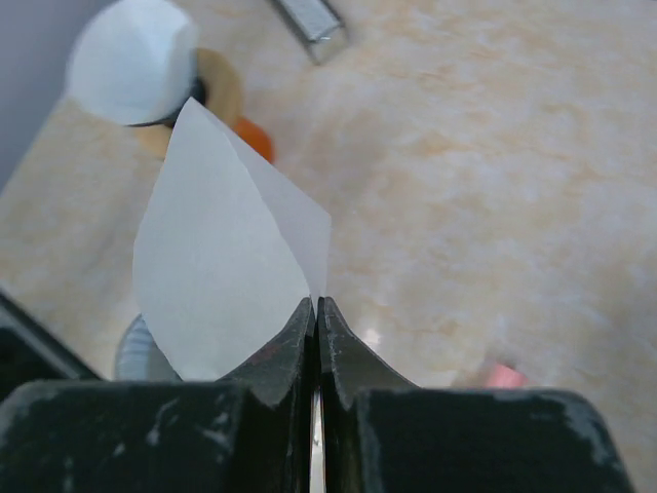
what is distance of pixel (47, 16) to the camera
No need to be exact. It's roughly 61 cm from the lens.
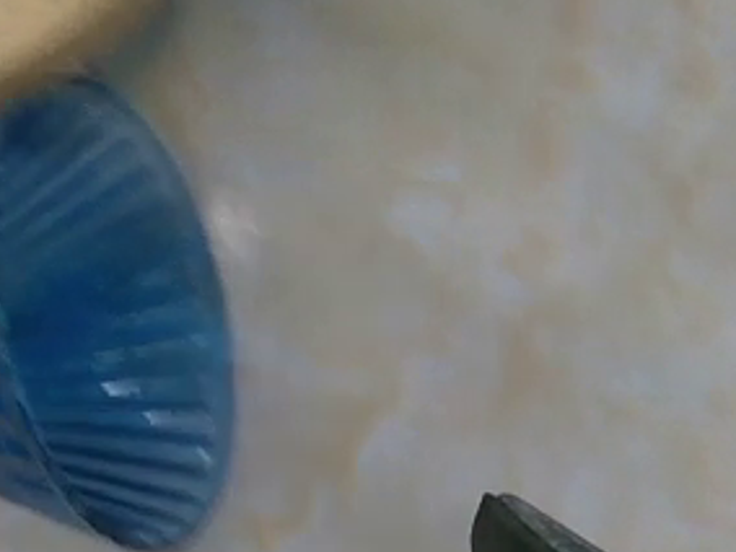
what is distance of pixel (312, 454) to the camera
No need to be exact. It's roughly 25 cm from the lens.
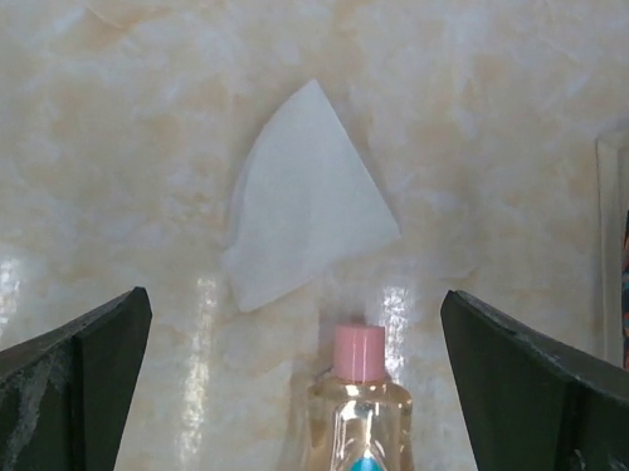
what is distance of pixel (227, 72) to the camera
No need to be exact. It's roughly 33 cm from the lens.
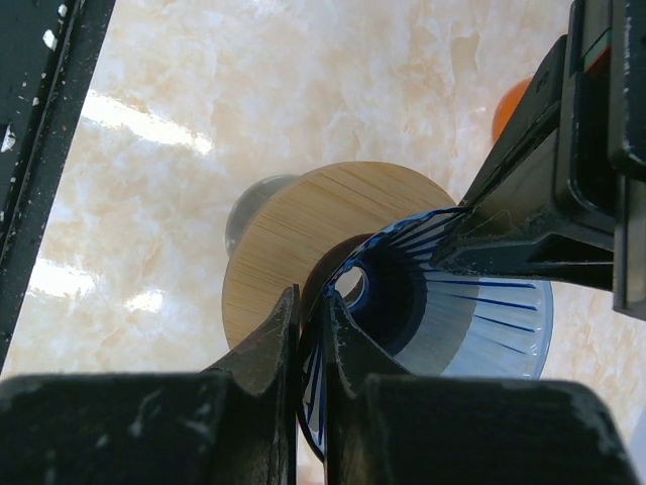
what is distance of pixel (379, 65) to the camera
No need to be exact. It's roughly 30 cm from the lens.
